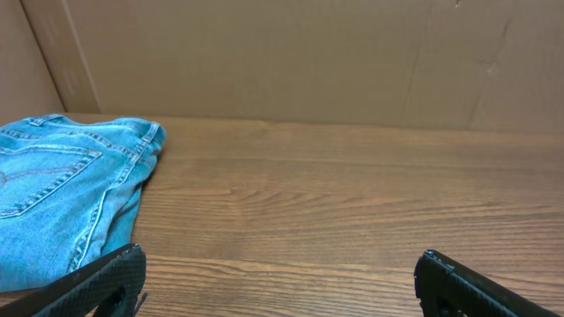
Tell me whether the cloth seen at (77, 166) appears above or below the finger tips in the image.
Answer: above
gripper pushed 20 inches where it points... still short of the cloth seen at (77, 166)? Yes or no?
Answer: no
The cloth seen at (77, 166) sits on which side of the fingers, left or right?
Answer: left
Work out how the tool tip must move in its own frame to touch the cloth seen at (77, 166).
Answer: left by 9.7 inches, down by 3.4 inches, forward by 9.0 inches
